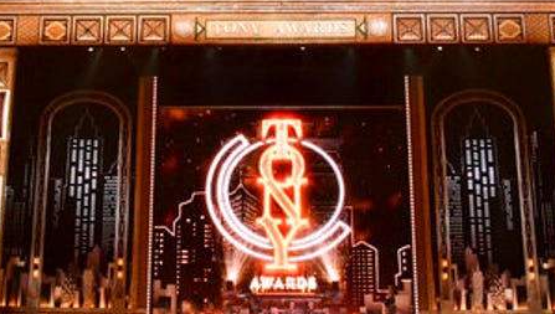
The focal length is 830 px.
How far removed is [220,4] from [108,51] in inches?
77.9

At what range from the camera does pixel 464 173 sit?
13.2 m

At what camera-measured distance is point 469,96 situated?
43.8 ft

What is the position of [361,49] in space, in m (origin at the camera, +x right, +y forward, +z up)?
(1.34, 13.07, 1.71)

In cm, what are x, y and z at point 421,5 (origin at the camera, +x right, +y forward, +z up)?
(226, 1292, 238)

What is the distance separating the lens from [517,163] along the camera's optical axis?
13.1 meters

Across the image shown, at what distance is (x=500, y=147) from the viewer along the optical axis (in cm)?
1322

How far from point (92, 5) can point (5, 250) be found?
13.3 feet

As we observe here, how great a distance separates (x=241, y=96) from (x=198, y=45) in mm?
1095

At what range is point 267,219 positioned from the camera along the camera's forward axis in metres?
13.1

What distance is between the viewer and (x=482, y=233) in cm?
1300

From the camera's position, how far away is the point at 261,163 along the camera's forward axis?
43.7 ft

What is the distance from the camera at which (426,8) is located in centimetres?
1292

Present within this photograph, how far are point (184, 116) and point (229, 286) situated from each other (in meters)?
2.80

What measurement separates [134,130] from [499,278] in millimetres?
6175

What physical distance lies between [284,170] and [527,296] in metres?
4.19

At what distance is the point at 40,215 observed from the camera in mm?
13092

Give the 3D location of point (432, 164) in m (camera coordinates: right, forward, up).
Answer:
(2.46, 13.19, -0.12)
